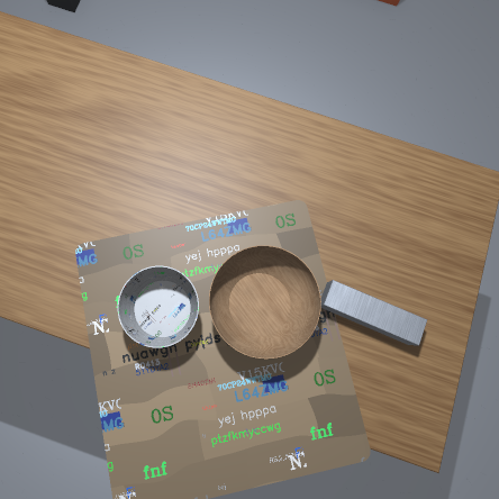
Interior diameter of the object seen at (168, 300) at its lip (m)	0.122
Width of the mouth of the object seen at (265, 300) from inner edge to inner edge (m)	0.172
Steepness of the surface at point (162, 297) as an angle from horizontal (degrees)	0
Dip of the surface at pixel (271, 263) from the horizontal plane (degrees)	56
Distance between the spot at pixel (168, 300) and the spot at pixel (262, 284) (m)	0.164
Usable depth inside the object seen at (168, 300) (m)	0.071
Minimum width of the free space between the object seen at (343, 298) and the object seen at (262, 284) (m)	0.019
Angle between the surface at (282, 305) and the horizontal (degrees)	0
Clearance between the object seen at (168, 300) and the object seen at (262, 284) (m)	0.016
